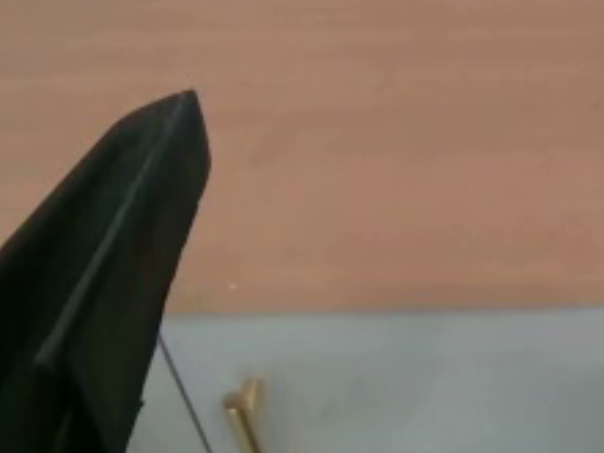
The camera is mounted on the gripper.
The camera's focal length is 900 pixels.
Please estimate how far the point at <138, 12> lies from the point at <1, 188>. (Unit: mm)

154 millimetres.

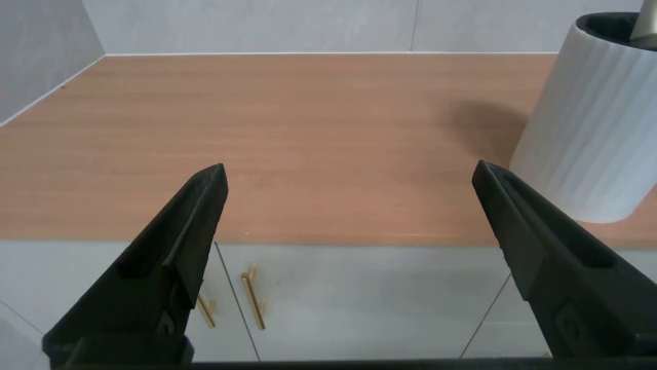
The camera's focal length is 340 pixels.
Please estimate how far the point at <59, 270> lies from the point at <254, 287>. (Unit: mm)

262 millimetres.

